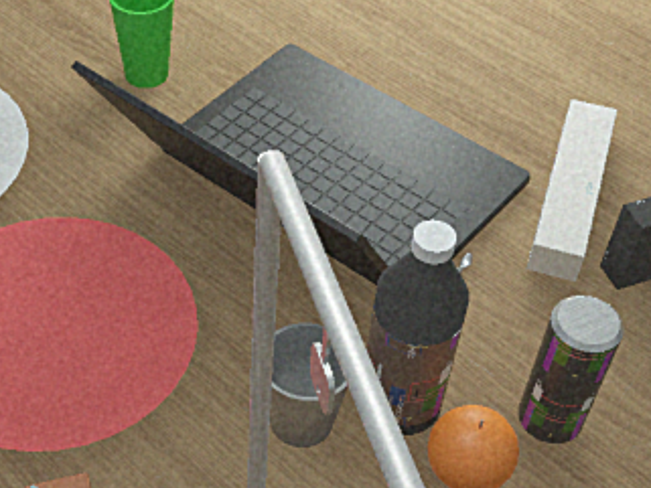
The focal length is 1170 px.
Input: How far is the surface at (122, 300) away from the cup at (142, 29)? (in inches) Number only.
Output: 11.6
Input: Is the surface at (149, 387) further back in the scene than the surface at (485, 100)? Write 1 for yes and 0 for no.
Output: 0
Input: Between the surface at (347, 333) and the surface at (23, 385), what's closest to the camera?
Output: surface at (347, 333)
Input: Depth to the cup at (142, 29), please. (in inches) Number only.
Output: 46.0
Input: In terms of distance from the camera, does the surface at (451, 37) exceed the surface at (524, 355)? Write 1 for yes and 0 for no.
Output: 1
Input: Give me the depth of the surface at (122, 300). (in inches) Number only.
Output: 40.9
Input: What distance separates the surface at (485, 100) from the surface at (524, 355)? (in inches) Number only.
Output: 13.0
